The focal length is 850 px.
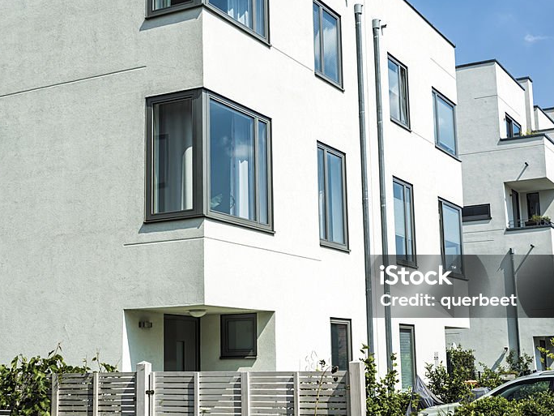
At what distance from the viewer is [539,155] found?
3105 centimetres

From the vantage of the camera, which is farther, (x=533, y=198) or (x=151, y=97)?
(x=533, y=198)

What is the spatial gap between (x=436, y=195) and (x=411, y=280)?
2953 mm

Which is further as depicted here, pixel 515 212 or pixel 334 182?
pixel 515 212

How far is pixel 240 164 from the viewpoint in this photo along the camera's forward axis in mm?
12951

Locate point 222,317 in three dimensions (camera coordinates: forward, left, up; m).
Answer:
(13.63, 0.87, -1.74)

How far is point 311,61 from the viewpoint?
50.9 feet

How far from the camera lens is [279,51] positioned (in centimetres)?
1440

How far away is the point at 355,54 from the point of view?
58.1ft

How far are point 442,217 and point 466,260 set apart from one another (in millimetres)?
7154

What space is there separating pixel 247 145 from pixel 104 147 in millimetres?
2163

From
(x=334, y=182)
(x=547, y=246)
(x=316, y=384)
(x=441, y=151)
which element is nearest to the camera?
(x=316, y=384)

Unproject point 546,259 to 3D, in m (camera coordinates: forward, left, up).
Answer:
(31.49, -9.97, -1.92)

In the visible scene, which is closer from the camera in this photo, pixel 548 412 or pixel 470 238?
pixel 548 412

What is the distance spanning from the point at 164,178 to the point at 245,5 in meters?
3.40

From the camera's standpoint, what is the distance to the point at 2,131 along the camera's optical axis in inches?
539

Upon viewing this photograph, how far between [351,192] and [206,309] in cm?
548

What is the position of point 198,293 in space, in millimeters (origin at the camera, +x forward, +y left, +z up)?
(11509, 1052, -1145)

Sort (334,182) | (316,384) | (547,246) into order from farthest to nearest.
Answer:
(547,246)
(334,182)
(316,384)

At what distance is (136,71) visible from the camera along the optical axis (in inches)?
497

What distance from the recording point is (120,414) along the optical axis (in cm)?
1100

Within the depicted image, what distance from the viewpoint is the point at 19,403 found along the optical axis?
37.5 ft

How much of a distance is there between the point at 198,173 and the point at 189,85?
130 centimetres
